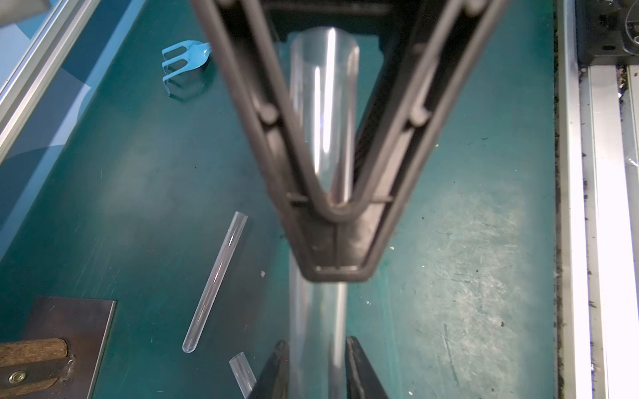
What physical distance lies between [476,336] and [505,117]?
20.9 centimetres

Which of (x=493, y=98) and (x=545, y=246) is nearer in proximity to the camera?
(x=545, y=246)

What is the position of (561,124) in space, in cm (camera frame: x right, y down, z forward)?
(24.5, -8.7, 22.2)

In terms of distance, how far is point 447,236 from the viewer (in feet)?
0.703

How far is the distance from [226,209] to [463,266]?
0.260 meters

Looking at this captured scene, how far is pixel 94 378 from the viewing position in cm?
24.7

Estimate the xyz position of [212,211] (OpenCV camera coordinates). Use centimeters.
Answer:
(-12.8, -0.6, 27.9)

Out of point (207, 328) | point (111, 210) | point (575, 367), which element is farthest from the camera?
point (111, 210)

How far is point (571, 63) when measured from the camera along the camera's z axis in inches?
9.31

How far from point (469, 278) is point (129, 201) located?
0.421 m

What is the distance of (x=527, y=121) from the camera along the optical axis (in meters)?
0.230

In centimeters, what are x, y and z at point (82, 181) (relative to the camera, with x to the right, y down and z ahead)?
(-36.2, -5.3, 34.7)

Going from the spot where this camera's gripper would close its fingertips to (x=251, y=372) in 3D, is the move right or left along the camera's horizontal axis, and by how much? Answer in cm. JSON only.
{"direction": "left", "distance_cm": 6.2}

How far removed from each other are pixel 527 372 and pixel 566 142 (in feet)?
0.660

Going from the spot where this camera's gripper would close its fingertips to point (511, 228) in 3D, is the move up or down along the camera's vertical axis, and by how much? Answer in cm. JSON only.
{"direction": "up", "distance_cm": 4.2}

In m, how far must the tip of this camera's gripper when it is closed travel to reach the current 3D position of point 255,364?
0.160

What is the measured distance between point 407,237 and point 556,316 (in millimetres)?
126

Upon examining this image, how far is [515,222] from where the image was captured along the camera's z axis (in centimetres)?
20.6

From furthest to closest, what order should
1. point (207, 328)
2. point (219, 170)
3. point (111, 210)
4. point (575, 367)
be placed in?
1. point (111, 210)
2. point (219, 170)
3. point (207, 328)
4. point (575, 367)

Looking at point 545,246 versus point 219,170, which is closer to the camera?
point 545,246

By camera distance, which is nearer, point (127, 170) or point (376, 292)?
point (376, 292)

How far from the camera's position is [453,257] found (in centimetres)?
20.8

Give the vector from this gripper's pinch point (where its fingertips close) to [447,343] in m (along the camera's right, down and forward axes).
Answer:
(0.112, 0.050, 0.096)

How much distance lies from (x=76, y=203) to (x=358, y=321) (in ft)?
1.427

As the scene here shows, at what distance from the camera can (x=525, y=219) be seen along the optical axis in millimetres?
205

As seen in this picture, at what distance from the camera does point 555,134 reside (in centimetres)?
22.1

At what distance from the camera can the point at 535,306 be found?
18.5cm
